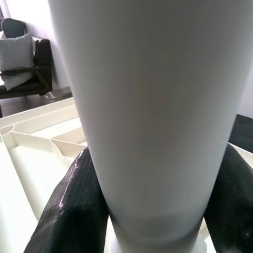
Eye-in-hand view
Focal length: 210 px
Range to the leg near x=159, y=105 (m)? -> It's about 0.049 meters away.
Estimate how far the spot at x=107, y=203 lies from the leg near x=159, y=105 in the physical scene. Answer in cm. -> Approximately 3.5 centimeters.
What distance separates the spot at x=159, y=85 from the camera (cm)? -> 4.6 centimeters or so.
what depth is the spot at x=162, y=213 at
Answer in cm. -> It's roughly 5.8 centimeters from the lens.
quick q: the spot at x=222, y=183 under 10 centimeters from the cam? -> yes
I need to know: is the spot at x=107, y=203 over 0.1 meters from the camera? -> no
